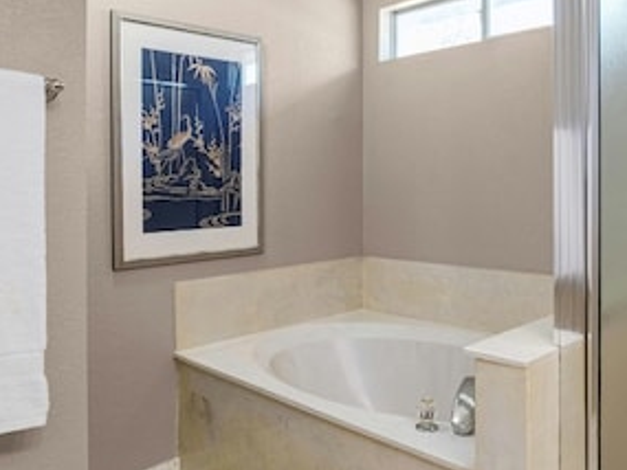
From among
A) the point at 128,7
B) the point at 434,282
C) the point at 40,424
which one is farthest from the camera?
the point at 434,282

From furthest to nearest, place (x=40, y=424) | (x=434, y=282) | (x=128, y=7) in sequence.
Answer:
(x=434, y=282) → (x=128, y=7) → (x=40, y=424)

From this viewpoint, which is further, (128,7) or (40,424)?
(128,7)

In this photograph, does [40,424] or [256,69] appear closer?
[40,424]

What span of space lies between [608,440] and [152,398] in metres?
1.91

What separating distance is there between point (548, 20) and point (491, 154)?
0.65m

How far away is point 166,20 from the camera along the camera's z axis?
262cm

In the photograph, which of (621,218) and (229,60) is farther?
(229,60)

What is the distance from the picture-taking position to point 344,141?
327 cm

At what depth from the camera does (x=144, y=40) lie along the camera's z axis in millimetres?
2558

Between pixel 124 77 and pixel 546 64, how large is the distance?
179 centimetres

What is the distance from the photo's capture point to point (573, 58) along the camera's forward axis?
138 cm

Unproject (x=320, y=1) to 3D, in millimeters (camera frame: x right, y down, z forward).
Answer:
(57, -1245, 3106)

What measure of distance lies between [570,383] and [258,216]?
184 centimetres

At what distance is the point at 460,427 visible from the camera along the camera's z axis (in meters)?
1.90

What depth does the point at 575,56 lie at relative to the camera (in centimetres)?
138

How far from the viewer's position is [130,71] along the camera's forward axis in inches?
99.6

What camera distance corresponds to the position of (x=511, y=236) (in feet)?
8.65

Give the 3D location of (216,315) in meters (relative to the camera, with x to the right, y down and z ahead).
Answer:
(-0.42, 0.37, 2.83)

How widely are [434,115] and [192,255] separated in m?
1.37

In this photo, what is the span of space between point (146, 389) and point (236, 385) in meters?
0.50

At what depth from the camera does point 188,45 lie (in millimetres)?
2674

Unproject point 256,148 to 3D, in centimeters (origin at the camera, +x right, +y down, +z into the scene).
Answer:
(-25, -43, 291)
